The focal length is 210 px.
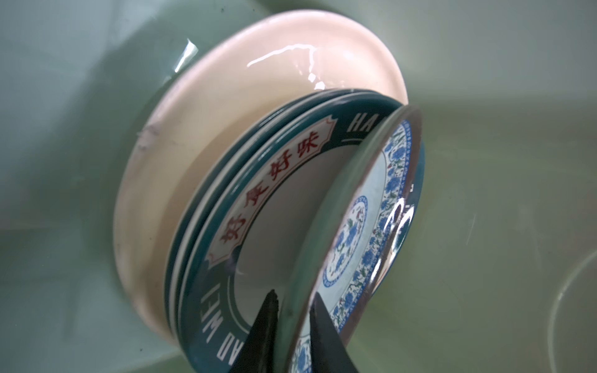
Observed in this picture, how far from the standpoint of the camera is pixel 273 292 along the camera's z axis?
0.09 m

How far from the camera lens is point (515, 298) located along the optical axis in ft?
0.49

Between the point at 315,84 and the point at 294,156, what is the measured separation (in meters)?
0.04

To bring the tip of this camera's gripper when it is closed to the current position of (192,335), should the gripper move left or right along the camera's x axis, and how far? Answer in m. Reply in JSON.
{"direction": "left", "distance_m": 0.042}

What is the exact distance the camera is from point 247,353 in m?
0.06

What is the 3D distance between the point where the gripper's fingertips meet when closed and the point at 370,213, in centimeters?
8.3

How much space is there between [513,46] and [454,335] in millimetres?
199

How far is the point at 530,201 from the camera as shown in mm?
147

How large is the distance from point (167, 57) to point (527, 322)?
26.4cm

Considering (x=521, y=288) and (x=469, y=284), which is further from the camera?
(x=469, y=284)

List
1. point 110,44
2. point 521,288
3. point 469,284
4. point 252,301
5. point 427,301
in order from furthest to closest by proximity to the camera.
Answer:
1. point 427,301
2. point 469,284
3. point 521,288
4. point 252,301
5. point 110,44

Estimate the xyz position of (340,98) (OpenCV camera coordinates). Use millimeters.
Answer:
(18, -31, 83)

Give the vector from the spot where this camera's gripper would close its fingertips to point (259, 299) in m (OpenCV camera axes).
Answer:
(-0.018, 0.006, 0.013)

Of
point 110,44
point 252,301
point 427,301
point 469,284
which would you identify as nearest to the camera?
point 110,44

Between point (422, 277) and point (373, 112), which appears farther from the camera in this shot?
point (422, 277)

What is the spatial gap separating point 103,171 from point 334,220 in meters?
0.10

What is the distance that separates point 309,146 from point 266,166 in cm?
2.0

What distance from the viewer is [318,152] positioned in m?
0.09

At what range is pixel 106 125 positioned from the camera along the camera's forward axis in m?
0.08

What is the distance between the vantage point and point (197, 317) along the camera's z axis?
85 millimetres

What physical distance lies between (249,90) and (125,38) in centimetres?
5.2

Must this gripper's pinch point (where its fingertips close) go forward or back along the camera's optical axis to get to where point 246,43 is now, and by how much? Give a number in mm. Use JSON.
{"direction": "back", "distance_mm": 19}

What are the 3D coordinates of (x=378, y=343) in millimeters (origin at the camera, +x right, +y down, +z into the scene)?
(87, 155, 216)

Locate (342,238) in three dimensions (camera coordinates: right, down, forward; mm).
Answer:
(31, 34, 135)

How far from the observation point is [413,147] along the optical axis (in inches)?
5.20

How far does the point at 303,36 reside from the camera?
83mm

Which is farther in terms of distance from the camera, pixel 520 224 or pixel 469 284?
pixel 469 284
